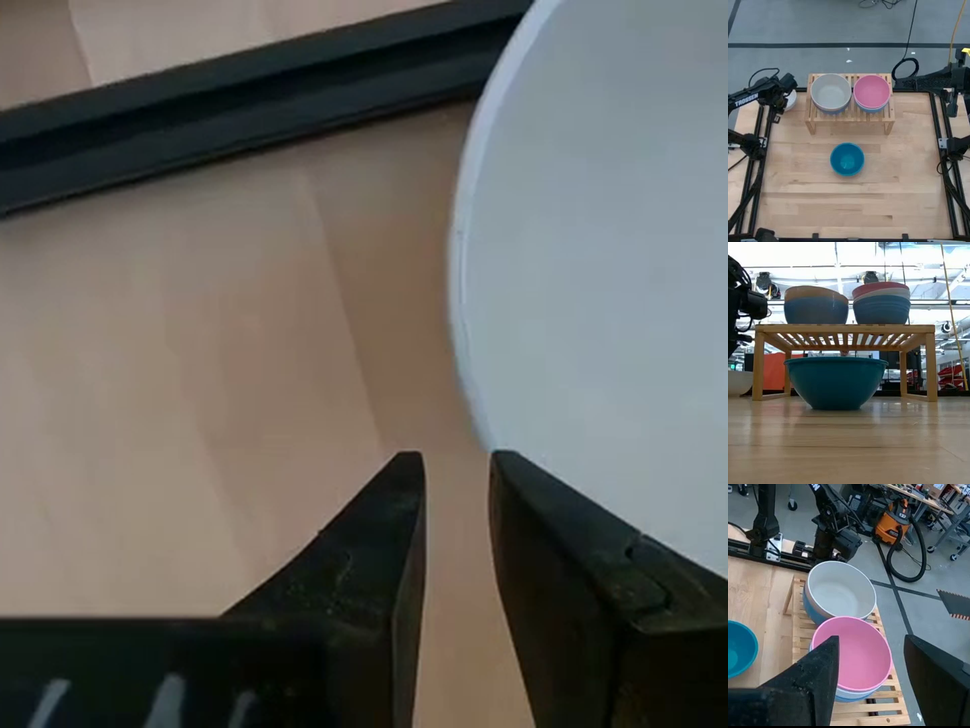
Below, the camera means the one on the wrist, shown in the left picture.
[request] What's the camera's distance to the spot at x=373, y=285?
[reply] 18.2 cm
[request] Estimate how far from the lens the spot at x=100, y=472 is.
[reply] 18.2 cm
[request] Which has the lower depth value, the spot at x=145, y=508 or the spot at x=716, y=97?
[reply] the spot at x=716, y=97
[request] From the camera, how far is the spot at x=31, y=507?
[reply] 18.2 cm
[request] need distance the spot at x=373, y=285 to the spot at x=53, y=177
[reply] 8.2 cm
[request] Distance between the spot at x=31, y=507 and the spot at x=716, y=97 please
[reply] 20.9 cm
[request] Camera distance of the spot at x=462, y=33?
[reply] 16.6 cm
